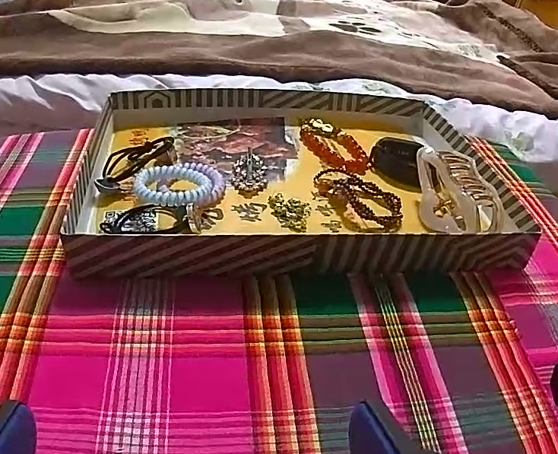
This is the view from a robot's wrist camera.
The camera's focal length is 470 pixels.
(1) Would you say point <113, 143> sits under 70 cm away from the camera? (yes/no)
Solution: yes
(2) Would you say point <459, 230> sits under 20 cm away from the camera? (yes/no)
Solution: no
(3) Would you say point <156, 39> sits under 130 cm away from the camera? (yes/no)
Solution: yes
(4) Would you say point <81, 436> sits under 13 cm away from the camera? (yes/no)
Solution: no
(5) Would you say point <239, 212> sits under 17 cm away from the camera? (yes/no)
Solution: no
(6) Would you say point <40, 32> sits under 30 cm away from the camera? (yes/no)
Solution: no
